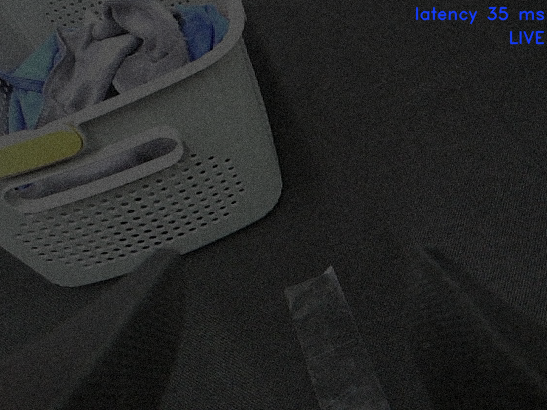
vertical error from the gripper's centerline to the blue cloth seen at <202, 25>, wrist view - 2 centimeters up
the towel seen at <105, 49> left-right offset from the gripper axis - 18 centimeters to the left
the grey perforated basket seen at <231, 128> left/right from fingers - 4 centimeters to the left
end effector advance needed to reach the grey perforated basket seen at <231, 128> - 23 centimeters
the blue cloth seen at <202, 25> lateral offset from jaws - 9 centimeters to the left
